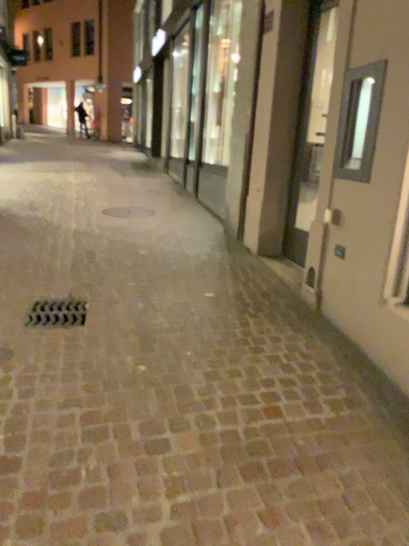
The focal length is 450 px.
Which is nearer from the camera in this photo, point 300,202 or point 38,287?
point 38,287

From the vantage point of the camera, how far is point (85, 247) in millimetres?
4297

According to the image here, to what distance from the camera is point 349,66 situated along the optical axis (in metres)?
2.76

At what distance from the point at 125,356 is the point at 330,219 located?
5.37 ft

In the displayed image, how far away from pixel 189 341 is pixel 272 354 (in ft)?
1.60

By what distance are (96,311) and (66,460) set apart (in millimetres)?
1357

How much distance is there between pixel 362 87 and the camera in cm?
268

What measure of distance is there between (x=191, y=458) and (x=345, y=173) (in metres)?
1.99

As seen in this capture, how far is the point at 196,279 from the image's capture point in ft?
11.8

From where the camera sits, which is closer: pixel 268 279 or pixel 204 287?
pixel 204 287

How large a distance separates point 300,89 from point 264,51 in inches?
19.1

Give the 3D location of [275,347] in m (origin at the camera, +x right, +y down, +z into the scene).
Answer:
(0.41, 0.47, 2.60)

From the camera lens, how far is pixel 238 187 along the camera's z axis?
16.3 feet

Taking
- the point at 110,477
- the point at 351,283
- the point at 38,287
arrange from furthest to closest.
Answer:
the point at 38,287 → the point at 351,283 → the point at 110,477

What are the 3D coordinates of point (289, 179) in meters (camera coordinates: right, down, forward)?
(0.84, -0.86, 4.38)

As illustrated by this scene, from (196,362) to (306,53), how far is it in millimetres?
3140

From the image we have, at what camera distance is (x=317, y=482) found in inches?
65.6

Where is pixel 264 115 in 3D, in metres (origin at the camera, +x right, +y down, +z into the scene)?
(0.57, -1.42, 4.19)

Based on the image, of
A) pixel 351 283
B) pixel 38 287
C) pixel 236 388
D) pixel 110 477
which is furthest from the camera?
pixel 38 287

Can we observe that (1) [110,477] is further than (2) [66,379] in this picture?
No

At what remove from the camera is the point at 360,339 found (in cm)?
265

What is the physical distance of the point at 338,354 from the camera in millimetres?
2555

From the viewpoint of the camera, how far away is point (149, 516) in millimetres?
1491
